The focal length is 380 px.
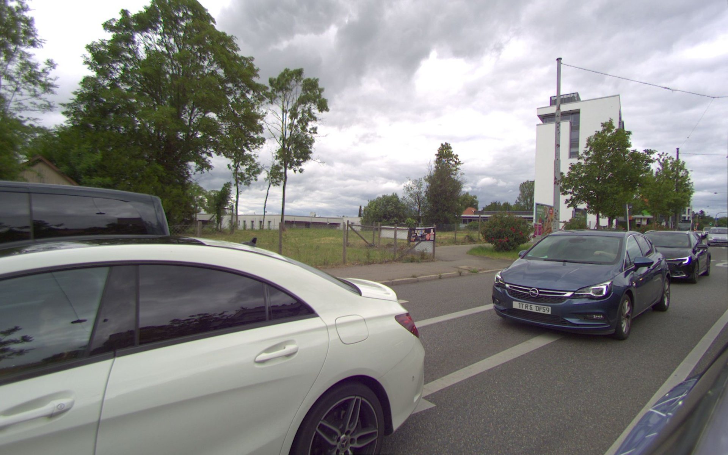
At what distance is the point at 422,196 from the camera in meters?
60.4

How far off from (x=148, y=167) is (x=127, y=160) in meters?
1.28

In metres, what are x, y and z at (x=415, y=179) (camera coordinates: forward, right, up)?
(61.68, 9.29, 6.96)

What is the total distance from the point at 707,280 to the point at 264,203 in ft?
119

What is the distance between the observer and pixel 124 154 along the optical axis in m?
21.3

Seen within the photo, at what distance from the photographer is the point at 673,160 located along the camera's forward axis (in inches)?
1779

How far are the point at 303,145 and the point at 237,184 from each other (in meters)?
10.4

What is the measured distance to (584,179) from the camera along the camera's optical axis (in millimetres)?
26074

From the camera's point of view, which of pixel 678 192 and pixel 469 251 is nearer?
pixel 469 251

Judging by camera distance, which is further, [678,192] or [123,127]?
[678,192]

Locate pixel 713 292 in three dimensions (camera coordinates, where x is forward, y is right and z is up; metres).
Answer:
(8.65, 8.15, -1.52)

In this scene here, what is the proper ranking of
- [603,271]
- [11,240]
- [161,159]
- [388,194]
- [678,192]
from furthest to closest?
1. [388,194]
2. [678,192]
3. [161,159]
4. [603,271]
5. [11,240]

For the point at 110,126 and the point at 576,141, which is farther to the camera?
the point at 576,141

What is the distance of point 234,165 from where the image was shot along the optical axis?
1504 inches

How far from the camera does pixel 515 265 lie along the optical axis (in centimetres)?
609

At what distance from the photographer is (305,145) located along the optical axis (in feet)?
104

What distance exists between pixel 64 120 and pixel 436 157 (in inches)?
2136

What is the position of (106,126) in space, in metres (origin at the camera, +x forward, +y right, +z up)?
(22.92, -15.39, 5.64)

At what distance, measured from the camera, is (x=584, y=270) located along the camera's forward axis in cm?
514

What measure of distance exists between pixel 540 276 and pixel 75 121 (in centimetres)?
2557

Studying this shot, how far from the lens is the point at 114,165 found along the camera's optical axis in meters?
20.5

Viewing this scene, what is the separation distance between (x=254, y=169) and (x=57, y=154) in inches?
790

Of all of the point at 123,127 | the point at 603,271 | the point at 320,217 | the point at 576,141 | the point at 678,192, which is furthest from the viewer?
the point at 576,141
